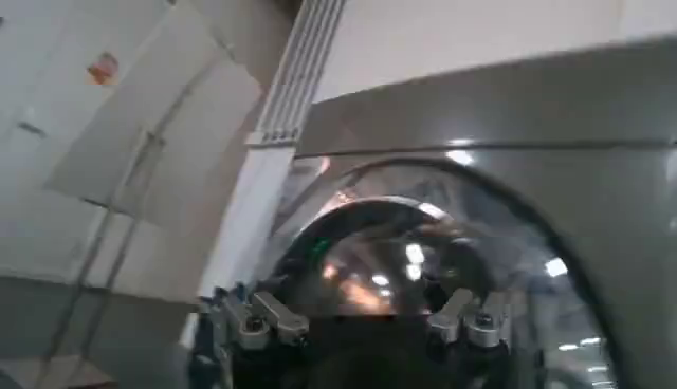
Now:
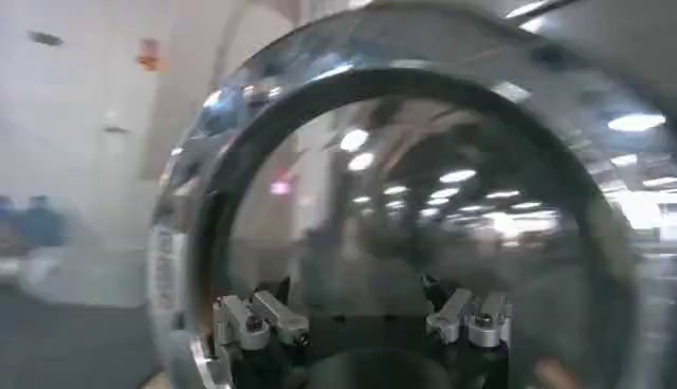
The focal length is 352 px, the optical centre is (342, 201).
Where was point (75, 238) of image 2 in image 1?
out of view
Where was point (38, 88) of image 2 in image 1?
out of view
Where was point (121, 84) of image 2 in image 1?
[61, 88]
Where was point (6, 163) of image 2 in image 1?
out of view
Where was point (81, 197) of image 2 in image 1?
out of view
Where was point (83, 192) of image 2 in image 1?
out of view
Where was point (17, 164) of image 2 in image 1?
out of view
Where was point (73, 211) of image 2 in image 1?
out of view
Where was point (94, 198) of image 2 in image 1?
out of view
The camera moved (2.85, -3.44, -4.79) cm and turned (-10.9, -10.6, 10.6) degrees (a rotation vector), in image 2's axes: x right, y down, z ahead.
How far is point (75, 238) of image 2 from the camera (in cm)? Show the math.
In image 1: out of view, so can't triangulate
Depth by eye ≈ 241.9 cm
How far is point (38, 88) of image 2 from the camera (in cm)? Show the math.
In image 1: out of view, so can't triangulate
Depth by eye ≈ 227.0 cm
